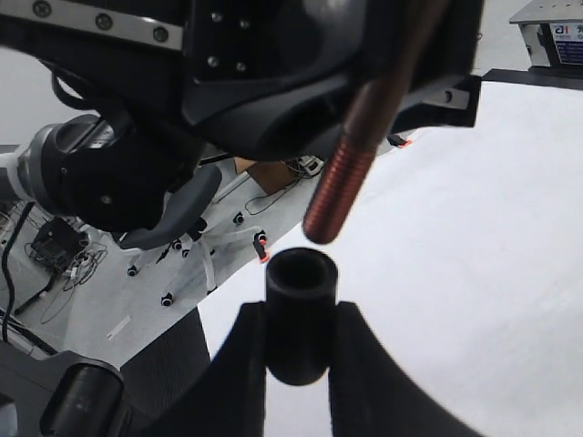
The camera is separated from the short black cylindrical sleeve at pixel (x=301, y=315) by 10.0 centimeters.
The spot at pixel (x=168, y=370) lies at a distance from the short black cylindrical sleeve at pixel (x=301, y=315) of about 63.6 centimeters.
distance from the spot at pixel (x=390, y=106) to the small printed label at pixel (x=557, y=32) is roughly 72.7 centimeters
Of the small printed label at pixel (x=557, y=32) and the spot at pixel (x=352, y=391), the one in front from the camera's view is the spot at pixel (x=352, y=391).
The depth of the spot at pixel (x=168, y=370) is 66.3 centimeters.
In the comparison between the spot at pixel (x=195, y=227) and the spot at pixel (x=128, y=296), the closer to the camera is the spot at pixel (x=195, y=227).
